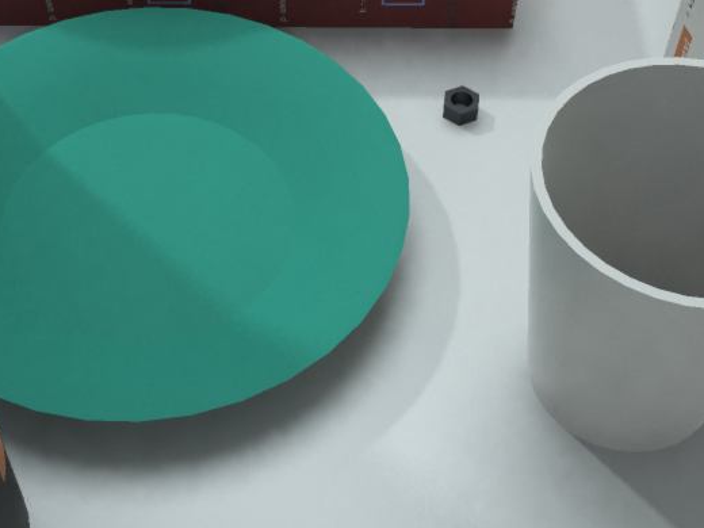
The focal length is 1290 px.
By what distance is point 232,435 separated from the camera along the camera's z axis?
0.404 m

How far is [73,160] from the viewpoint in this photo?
18.30 inches

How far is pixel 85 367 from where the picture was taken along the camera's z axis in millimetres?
404

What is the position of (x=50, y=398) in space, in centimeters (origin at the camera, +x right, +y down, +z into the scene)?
(-9.1, 4.1, 38.7)

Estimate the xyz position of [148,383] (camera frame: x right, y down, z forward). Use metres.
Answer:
(-0.063, 0.037, 0.398)

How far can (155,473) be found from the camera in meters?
0.395

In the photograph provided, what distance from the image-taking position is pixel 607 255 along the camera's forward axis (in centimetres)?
42.4

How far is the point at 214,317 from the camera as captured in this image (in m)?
0.426

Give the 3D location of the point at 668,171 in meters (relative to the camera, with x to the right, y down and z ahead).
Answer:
(0.097, -0.028, 0.398)

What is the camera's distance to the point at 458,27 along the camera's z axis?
51.7cm

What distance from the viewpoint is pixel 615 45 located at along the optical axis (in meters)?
0.515

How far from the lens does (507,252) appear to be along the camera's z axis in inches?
17.76
